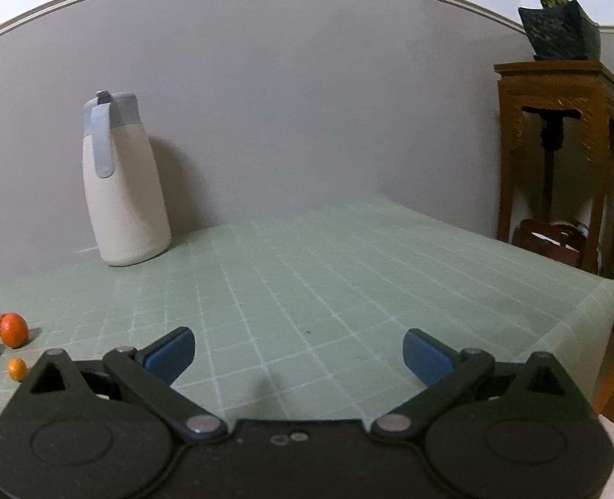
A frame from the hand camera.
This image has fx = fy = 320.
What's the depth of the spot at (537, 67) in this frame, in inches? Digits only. 20.2
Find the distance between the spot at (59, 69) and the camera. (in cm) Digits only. 40.3
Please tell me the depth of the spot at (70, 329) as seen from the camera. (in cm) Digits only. 27.5
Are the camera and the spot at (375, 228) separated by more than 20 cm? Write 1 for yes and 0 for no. 1
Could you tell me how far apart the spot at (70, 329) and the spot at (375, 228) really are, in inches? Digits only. 17.0
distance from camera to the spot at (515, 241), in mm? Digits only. 721
